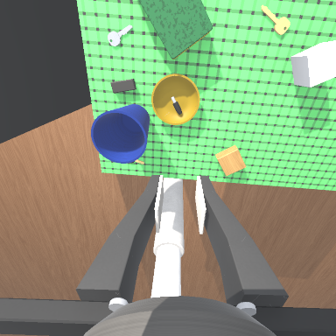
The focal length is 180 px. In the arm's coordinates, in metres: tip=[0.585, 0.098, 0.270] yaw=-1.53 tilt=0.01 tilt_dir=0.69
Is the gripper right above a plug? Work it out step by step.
Plug: pixel (177, 106)
Where the gripper would land: (179, 110)
Gap right in the picture ~ -0.005 m
Gap up in the picture ~ 0.006 m
Picture right, in the arm's axes = (cos(yaw), sin(yaw)) = (cos(-1.53), sin(-1.53)) = (0.041, -0.999)
Picture up, in the arm's axes = (-sin(yaw), cos(yaw)) = (0.999, 0.041)
Move = gap right * picture right + gap up * picture up = -0.005 * (0.041, -0.999) + 0.006 * (0.999, 0.041) = (0.006, 0.005) m
Goal = tip + move = (0.585, 0.098) + (0.006, 0.005) = (0.591, 0.103) m
Distance to move = sqrt(0.006**2 + 0.005**2) = 0.008 m
Lined up (within 0.02 m)? 0.008 < 0.02, so yes
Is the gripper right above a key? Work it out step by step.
Key: pixel (117, 36)
Where the gripper would land: (179, 110)
Gap right in the picture ~ -0.103 m
Gap up in the picture ~ 0.110 m
Picture right, in the arm's axes = (cos(yaw), sin(yaw)) = (cos(-1.53), sin(-1.53)) = (0.041, -0.999)
Picture up, in the arm's axes = (-sin(yaw), cos(yaw)) = (0.999, 0.041)
Move = gap right * picture right + gap up * picture up = -0.103 * (0.041, -0.999) + 0.110 * (0.999, 0.041) = (0.106, 0.107) m
Goal = tip + move = (0.585, 0.098) + (0.106, 0.107) = (0.691, 0.205) m
Distance to move = sqrt(0.106**2 + 0.107**2) = 0.151 m
Lined up (within 0.02 m)? 0.151 >= 0.02, so no
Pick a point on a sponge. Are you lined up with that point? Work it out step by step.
Sponge: pixel (178, 23)
Where the gripper would land: (179, 110)
Gap right in the picture ~ -0.006 m
Gap up in the picture ~ 0.122 m
Picture right, in the arm's axes = (cos(yaw), sin(yaw)) = (cos(-1.53), sin(-1.53)) = (0.041, -0.999)
Picture up, in the arm's axes = (-sin(yaw), cos(yaw)) = (0.999, 0.041)
Move = gap right * picture right + gap up * picture up = -0.006 * (0.041, -0.999) + 0.122 * (0.999, 0.041) = (0.122, 0.011) m
Goal = tip + move = (0.585, 0.098) + (0.122, 0.011) = (0.707, 0.109) m
Distance to move = sqrt(0.122**2 + 0.011**2) = 0.122 m
Lined up (within 0.02 m)? 0.122 >= 0.02, so no
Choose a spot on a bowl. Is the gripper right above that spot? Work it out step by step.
Bowl: pixel (181, 96)
Where the gripper would land: (179, 110)
Gap right in the picture ~ 0.002 m
Gap up in the picture ~ 0.023 m
Picture right, in the arm's axes = (cos(yaw), sin(yaw)) = (cos(-1.53), sin(-1.53)) = (0.041, -0.999)
Picture up, in the arm's axes = (-sin(yaw), cos(yaw)) = (0.999, 0.041)
Move = gap right * picture right + gap up * picture up = 0.002 * (0.041, -0.999) + 0.023 * (0.999, 0.041) = (0.023, -0.001) m
Goal = tip + move = (0.585, 0.098) + (0.023, -0.001) = (0.608, 0.097) m
Distance to move = sqrt(0.023**2 + (-0.001)**2) = 0.023 m
Lined up (within 0.02 m)? 0.023 >= 0.02, so no
